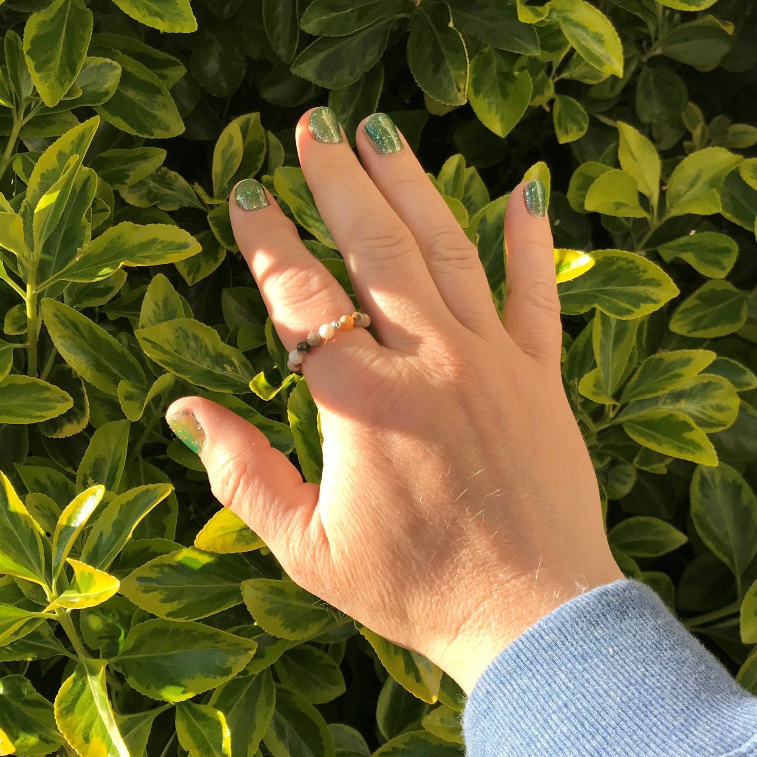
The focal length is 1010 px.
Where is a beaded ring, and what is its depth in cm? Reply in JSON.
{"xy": [325, 337], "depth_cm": 27.3}
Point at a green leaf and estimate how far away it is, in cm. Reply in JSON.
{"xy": [132, 250], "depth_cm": 28.1}
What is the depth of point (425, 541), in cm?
26.6
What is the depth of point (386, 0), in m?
0.326
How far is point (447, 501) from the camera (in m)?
0.267
